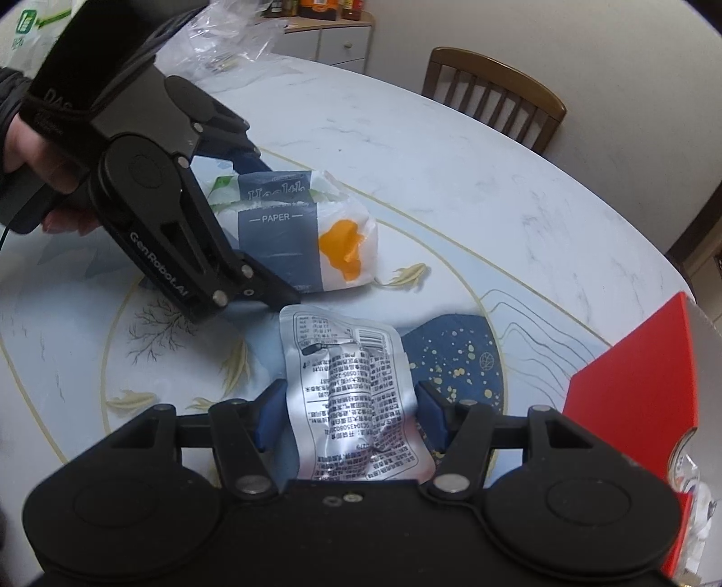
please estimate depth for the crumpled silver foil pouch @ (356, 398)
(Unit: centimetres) Approximately 13.4 cm.
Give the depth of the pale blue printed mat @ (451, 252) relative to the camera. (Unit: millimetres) Looks like 263 mm.
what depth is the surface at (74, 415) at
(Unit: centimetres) Its depth is about 14.5 cm.
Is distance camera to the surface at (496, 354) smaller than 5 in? No.
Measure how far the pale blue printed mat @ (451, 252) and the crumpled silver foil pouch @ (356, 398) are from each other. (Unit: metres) My estimate is 0.172 m.
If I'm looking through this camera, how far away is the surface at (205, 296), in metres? I'd estimate 0.134 m.
